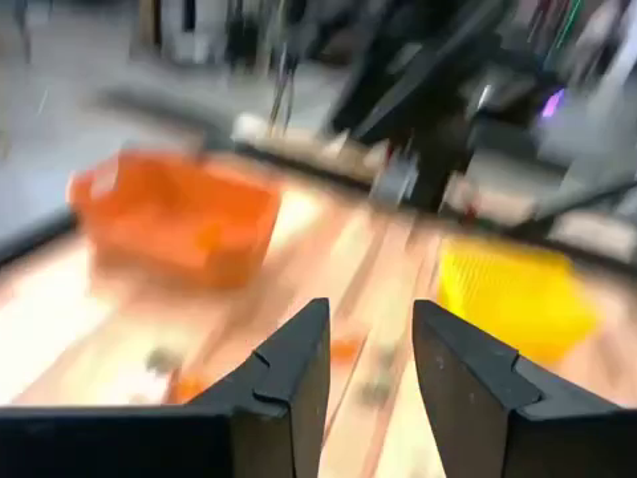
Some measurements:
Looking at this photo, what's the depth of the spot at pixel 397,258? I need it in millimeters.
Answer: 568 millimeters
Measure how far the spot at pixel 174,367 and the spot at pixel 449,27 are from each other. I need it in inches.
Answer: 13.2 inches
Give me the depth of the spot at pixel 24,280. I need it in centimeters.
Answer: 43.3 centimeters
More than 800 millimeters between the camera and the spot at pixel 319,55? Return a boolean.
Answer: false
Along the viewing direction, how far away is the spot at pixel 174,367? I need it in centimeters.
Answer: 36.9 centimeters
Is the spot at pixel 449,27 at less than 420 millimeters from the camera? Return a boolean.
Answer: true
